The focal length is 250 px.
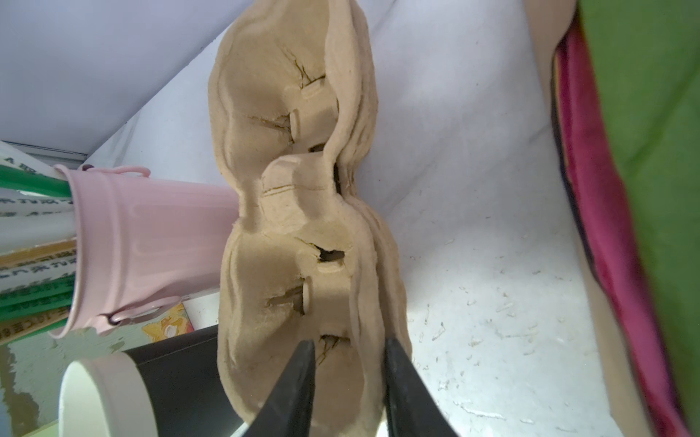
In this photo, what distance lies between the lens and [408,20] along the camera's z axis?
6.15 inches

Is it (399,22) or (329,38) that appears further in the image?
(399,22)

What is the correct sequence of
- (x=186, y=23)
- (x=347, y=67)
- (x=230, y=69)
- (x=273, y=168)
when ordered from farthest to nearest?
(x=186, y=23) > (x=230, y=69) > (x=273, y=168) > (x=347, y=67)

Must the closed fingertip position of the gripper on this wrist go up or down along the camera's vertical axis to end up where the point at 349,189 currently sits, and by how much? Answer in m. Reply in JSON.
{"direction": "up", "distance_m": 0.060}

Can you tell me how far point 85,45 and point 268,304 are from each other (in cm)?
37.6

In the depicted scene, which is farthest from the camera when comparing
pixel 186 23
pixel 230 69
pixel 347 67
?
pixel 186 23

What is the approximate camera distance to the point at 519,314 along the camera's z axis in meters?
0.124

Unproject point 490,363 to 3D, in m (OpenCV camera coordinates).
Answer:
(0.077, 0.075, 0.130)

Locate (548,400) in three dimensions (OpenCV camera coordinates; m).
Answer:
(0.097, 0.085, 0.117)

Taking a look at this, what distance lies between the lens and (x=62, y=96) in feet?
1.182

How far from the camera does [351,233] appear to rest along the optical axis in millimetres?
103

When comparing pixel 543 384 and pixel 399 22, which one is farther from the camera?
pixel 399 22

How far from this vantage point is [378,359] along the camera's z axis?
0.290ft

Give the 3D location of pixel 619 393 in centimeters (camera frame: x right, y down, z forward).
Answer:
(10.9, 6.8, 9.8)

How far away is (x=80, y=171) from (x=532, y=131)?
240mm

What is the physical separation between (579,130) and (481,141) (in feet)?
0.173

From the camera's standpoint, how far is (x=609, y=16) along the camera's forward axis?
6.9 centimetres

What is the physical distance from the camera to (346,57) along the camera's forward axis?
0.106 m

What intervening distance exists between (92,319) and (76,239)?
0.151 feet

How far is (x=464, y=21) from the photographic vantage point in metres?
0.139

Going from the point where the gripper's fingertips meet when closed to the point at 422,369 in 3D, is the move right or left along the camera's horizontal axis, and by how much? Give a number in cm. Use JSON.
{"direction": "right", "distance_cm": 4.7}

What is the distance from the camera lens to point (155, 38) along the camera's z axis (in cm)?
29.0

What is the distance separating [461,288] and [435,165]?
6.8 cm

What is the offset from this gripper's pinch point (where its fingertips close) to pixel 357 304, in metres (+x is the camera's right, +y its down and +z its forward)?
(0.006, -0.017, 0.001)

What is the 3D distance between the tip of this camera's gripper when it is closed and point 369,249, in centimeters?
3.8

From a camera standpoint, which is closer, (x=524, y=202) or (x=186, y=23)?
(x=524, y=202)

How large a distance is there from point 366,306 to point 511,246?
85mm
